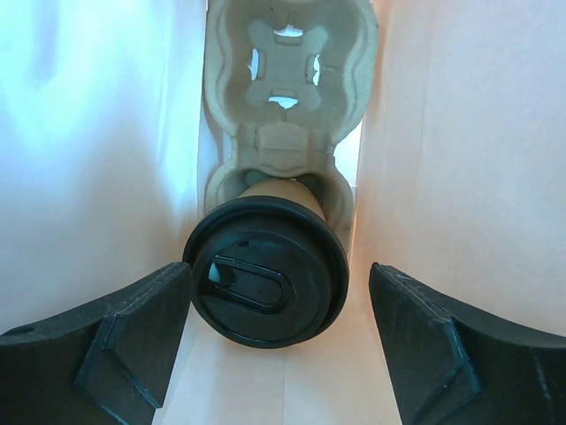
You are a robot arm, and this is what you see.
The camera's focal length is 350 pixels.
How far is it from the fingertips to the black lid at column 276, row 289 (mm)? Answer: Something like 34 millimetres.
